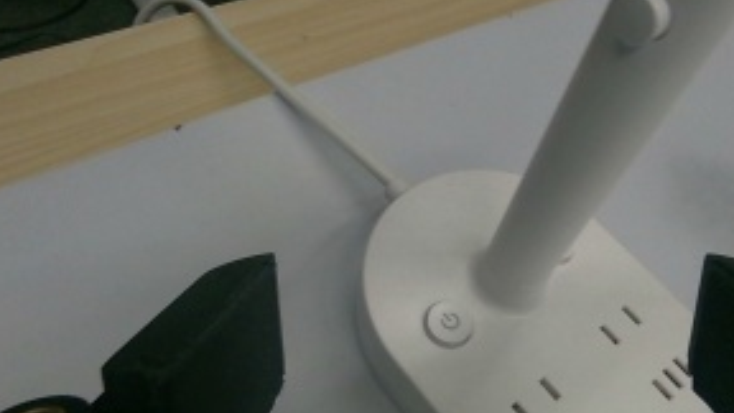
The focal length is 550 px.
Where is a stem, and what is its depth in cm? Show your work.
Pixel: (590, 123)
Endpoints: (574, 75), (653, 131)
Span in the image = √((653 − 574)² + (131 − 75)²) = 97 px
Physical span ≈ 2.1 cm
Depth = focal length × physical span / span in the image = 550 × 2.1 / 97 = 11.9 cm
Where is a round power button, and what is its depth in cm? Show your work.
Pixel: (447, 325)
Endpoints: (426, 325), (472, 325)
Span in the image = 472 − 426 = 46 px
Physical span ≈ 1.5 cm
Depth = focal length × physical span / span in the image = 550 × 1.5 / 46 = 17.9 cm
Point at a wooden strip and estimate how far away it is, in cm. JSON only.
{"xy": [151, 85], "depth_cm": 27.5}
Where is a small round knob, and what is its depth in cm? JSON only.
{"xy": [640, 19], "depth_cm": 9.7}
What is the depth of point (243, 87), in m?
0.282
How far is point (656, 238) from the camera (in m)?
0.256
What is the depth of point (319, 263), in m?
0.216
